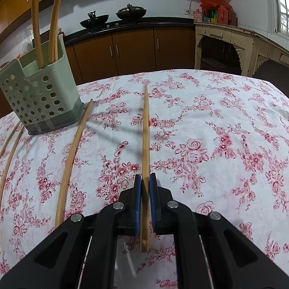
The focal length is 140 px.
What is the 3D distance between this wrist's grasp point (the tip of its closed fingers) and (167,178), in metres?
0.021

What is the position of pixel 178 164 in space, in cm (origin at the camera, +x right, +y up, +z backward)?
(3.6, -2.2, -14.2)

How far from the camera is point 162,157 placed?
0.150 meters

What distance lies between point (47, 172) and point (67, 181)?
0.136 feet

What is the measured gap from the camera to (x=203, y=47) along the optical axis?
3.327 ft

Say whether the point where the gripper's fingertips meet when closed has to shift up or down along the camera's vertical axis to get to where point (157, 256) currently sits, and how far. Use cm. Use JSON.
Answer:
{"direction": "down", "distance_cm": 5.6}

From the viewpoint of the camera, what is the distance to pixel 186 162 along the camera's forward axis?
5.62 inches

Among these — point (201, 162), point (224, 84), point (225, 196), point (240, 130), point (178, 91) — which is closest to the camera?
point (225, 196)

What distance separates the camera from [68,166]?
14.9 centimetres

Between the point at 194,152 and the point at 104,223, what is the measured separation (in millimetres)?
122

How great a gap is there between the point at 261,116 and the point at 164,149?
0.691 ft

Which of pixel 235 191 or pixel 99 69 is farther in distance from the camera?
pixel 99 69

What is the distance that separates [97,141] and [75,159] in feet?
0.125

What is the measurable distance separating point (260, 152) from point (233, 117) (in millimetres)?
75

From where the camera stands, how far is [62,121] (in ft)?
0.647

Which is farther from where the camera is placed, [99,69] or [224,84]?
[99,69]

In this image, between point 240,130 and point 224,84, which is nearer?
point 240,130

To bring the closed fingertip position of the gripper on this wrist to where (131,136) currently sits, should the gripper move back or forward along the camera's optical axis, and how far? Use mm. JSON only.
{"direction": "forward", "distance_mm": 46}

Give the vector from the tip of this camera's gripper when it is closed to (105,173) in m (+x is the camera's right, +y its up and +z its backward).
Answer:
(-0.045, 0.005, -0.012)

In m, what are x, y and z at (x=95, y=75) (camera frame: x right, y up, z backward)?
(-0.504, 0.703, -1.221)

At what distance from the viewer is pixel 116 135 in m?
0.179

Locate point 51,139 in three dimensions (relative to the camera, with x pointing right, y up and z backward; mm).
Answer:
(-152, 8, -186)

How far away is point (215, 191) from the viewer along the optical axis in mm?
117

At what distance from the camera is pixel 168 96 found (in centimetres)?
23.2

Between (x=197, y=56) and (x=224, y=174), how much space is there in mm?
1376

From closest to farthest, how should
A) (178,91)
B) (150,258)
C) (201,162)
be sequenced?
1. (150,258)
2. (201,162)
3. (178,91)

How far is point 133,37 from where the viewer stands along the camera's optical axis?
97.2 cm
